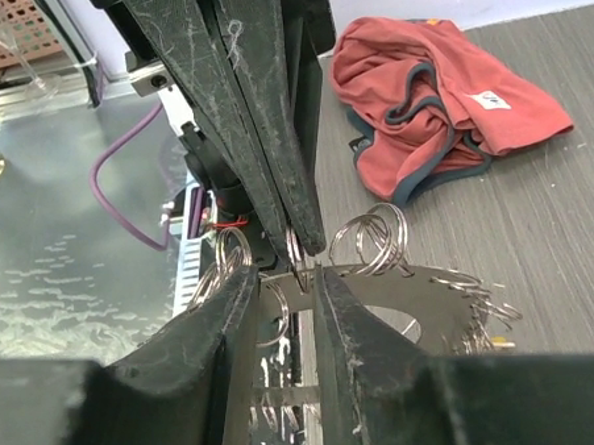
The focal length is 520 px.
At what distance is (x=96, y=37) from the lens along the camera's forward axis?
772mm

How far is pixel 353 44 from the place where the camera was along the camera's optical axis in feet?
2.205

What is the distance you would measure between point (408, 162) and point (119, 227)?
0.362 m

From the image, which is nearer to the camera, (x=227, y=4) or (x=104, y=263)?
(x=227, y=4)

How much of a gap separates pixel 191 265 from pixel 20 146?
0.395m

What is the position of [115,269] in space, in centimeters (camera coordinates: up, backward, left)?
(-5.5, -61.1, 21.6)

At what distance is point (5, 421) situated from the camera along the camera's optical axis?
0.105 feet

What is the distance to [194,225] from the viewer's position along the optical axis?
626 mm

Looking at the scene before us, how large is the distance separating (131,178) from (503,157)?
1.548 feet

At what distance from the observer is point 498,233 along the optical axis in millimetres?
537

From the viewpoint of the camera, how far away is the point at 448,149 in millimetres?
569

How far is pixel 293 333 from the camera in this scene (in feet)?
1.711

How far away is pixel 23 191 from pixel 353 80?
48.4 centimetres

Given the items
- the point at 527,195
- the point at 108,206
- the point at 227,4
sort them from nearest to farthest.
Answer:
the point at 227,4, the point at 527,195, the point at 108,206

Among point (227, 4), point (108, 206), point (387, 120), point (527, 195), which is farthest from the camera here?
point (108, 206)

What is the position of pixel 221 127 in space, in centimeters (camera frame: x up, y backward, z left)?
(2.6, -14.3, 2.1)

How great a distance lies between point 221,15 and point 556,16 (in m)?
0.723

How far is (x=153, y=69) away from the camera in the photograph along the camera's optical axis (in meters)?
0.187

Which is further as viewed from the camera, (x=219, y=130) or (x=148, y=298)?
(x=148, y=298)

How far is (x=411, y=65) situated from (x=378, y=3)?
8.00 inches

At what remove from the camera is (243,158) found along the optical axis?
5.71 inches

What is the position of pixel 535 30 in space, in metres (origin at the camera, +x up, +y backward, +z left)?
(0.261, -0.698, -0.324)

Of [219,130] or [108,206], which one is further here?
[108,206]
